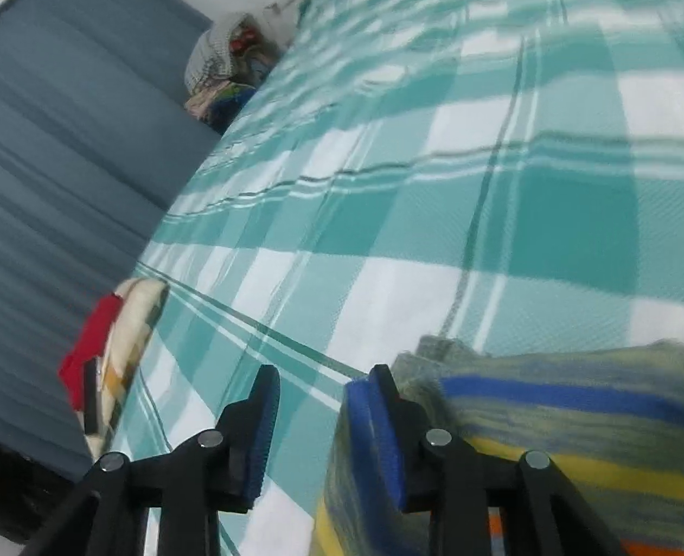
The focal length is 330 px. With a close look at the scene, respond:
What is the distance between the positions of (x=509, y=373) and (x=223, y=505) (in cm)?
12.2

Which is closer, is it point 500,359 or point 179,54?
point 500,359

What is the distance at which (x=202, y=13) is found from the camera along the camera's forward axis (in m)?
1.612

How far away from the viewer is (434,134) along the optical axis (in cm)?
25.5

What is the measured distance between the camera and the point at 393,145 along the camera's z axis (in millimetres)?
287

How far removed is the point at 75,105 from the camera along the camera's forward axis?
118.8cm

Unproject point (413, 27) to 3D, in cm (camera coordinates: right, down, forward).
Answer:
(13.5, -44.8, 46.5)

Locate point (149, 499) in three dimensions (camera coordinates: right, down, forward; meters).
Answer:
(-0.046, 0.054, 0.058)

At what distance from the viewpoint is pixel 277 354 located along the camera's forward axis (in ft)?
0.813

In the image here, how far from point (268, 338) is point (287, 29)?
205.7cm

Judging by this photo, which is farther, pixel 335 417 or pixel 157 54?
pixel 157 54

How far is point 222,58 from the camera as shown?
5.054ft

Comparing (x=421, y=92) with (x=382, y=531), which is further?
(x=421, y=92)

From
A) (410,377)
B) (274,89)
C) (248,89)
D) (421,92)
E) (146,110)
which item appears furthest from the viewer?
(248,89)

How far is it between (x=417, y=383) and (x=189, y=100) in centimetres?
213.2

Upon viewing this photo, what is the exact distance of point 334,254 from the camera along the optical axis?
0.860 ft

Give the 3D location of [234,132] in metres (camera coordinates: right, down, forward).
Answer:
(-0.343, -0.476, 0.973)

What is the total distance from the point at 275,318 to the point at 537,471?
0.774 ft

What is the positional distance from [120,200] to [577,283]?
1.922 metres

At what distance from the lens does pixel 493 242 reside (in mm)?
169

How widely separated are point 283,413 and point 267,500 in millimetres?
63

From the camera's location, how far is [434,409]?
14.4 cm

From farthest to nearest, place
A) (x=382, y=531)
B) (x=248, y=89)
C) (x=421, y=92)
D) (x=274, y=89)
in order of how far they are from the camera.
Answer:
(x=248, y=89) > (x=274, y=89) > (x=421, y=92) > (x=382, y=531)
